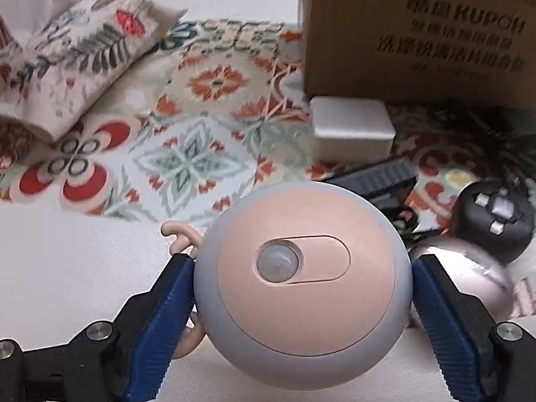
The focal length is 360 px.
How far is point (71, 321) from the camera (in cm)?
14.6
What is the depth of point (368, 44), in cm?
25.2
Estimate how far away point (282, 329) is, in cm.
9.0
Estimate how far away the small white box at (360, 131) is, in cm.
23.9
